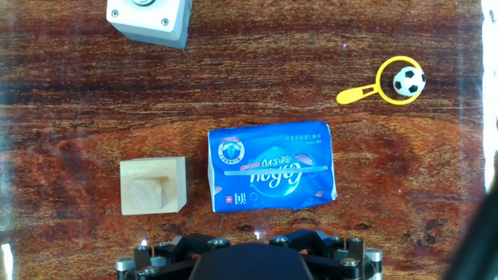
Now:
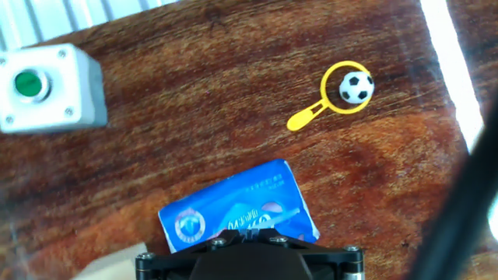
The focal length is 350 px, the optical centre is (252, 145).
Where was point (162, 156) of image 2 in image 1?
[221, 90]
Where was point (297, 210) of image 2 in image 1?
[325, 167]
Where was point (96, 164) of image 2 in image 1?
[165, 79]
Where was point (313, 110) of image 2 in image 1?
[363, 91]
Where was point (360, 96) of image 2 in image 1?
[410, 90]
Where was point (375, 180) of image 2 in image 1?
[399, 170]
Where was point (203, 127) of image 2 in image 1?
[263, 77]
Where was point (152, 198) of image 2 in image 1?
[202, 123]
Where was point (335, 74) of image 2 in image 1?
[393, 66]
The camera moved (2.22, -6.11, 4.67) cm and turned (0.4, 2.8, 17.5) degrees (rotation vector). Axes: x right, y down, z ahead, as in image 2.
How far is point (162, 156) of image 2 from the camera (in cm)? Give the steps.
Same point in image 1: (221, 90)
Lens distortion: small
Corrected for the turn = (221, 90) rotated by (-0.4, -2.8, -17.5) degrees = (189, 107)
Disparity in y = 107 − 156 = -49 px
Pixels from centre = 107 − 145 = -38 px
Depth = (focal length × move down − pixels from centre × move ahead) ÷ disparity = (350 × (-6.11) − (-38) × 4.67) ÷ (-49) = (-2138.5 − (-177.46)) ÷ (-49) = -1961.04 ÷ (-49) = 40.0 cm
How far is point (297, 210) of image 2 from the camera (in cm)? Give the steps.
Same point in image 1: (325, 167)
Lens distortion: small
Corrected for the turn = (325, 167) rotated by (-0.4, -2.8, -17.5) degrees = (311, 149)
Disparity in y = 149 − 210 = -61 px
Pixels from centre = 149 − 145 = 4 px
Depth = (focal length × move down − pixels from centre × move ahead) ÷ disparity = (350 × (-6.11) − 4 × 4.67) ÷ (-61) = (-2138.5 − 18.68) ÷ (-61) = -2157.18 ÷ (-61) = 35.4 cm
